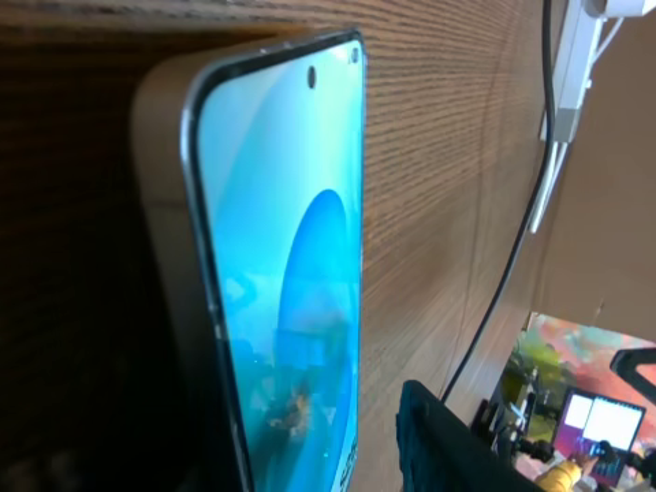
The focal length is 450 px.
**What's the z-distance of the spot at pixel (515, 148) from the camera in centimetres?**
Roughly 31.9 centimeters.

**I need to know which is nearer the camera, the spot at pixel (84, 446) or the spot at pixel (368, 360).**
The spot at pixel (84, 446).

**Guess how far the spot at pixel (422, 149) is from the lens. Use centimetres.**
Roughly 16.6 centimeters.

